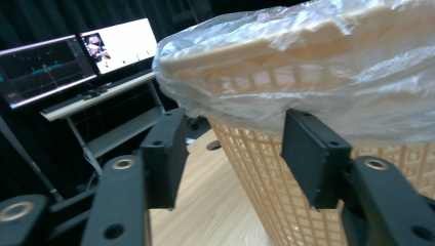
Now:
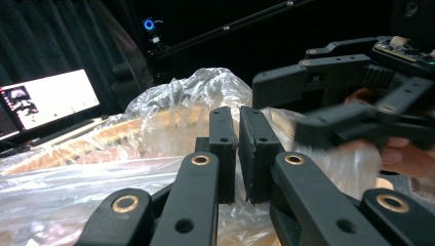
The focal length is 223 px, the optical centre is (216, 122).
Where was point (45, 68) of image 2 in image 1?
[114, 16]
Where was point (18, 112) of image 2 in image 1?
[95, 57]
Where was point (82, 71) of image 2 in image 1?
[146, 19]
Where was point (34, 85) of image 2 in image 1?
[106, 32]
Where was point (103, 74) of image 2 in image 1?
[163, 24]
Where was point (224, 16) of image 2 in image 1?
out of view
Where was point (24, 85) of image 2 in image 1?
[98, 32]
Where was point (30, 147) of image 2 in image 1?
[106, 88]
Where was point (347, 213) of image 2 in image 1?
on the gripper
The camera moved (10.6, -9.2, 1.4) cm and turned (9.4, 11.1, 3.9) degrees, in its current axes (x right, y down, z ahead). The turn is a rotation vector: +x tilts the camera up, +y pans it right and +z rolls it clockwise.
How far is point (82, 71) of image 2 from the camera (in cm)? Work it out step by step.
In image 1: (146, 19)
Lens distortion: small
Without the rotation = (146, 19) rotated by (-9.4, -11.1, -3.9) degrees = (95, 60)
Disparity in x = 95 − 82 = 13 px
Pixels from centre = 95 − 216 = -121 px
Depth = (focal length × move right − pixels from centre × move ahead) ÷ disparity = (223 × 10.6 − (-121) × 1.4) ÷ 13 = (2363.8 − (-169.4)) ÷ 13 = 2533.2 ÷ 13 = 194.9 cm
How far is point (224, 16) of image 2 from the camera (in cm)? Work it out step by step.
In image 1: out of view, so can't triangulate
Depth by eye ≈ 111.1 cm
